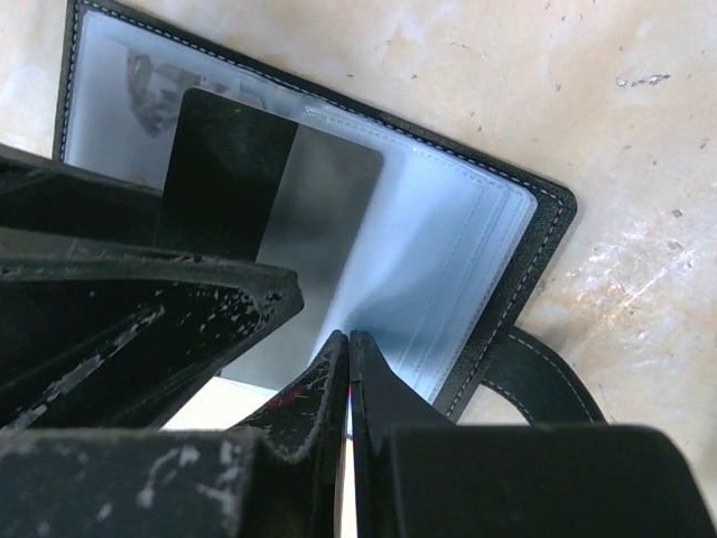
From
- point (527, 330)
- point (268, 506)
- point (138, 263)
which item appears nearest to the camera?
point (268, 506)

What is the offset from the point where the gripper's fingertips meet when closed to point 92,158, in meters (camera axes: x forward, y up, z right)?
(0.006, 0.057, -0.083)

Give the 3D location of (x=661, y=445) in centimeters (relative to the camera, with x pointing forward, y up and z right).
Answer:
(3.3, -1.2, 2.1)

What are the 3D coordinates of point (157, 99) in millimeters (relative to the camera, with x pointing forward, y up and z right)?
(145, 51, -60)

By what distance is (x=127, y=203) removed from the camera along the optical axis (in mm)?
131

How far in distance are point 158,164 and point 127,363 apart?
0.073 m

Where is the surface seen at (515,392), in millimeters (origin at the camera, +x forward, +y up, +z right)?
(142, -37, 47)

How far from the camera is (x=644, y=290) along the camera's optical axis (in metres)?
0.129

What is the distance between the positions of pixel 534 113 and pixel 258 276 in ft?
0.268

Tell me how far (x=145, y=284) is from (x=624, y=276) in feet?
0.390

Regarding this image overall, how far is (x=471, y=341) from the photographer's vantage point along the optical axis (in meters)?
0.141

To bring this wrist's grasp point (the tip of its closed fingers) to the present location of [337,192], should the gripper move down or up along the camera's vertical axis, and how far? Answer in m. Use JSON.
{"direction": "up", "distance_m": 0.043}

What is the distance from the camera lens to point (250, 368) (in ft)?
0.538

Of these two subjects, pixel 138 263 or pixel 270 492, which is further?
pixel 138 263

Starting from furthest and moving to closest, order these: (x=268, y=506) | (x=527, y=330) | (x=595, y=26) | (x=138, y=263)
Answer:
1. (x=527, y=330)
2. (x=595, y=26)
3. (x=138, y=263)
4. (x=268, y=506)

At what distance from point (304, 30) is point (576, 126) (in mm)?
78

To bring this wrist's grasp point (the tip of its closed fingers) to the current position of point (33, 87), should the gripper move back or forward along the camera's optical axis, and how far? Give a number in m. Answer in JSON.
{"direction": "forward", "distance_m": 0.019}

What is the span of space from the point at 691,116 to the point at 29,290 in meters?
0.147

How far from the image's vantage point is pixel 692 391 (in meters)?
0.132

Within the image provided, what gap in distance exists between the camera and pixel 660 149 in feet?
0.388

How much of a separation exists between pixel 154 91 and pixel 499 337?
125mm

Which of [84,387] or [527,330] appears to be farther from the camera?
[527,330]

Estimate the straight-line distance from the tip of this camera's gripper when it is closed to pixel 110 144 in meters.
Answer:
0.097

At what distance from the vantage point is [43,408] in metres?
0.090

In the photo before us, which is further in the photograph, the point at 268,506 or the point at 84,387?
the point at 84,387

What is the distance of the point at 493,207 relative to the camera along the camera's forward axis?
0.430 feet

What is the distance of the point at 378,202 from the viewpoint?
0.137 metres
